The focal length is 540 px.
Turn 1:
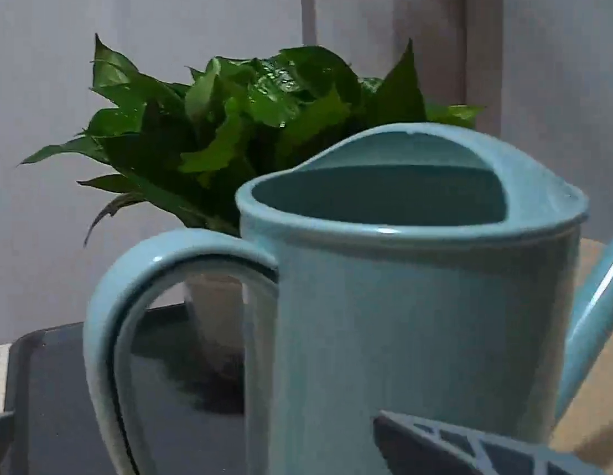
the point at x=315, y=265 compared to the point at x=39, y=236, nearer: point at x=315, y=265
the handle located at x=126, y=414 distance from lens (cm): 14.1
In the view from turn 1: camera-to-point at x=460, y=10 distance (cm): 217.1
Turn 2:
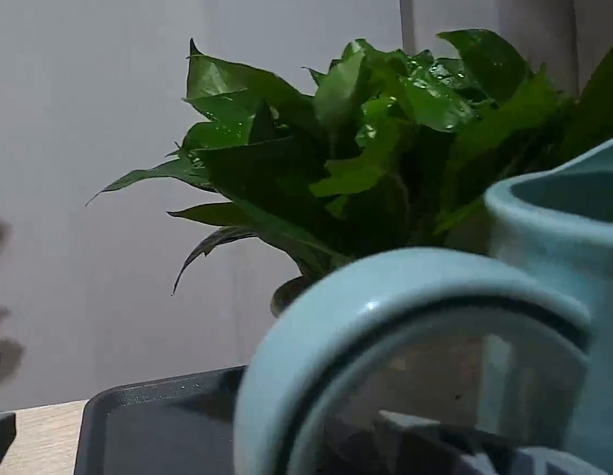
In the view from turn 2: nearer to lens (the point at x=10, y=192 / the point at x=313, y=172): point at x=313, y=172
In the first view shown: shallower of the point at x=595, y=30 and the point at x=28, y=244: point at x=28, y=244
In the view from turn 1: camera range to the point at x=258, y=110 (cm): 31.5
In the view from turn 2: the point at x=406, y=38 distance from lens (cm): 181.6
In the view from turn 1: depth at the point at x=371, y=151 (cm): 21.4
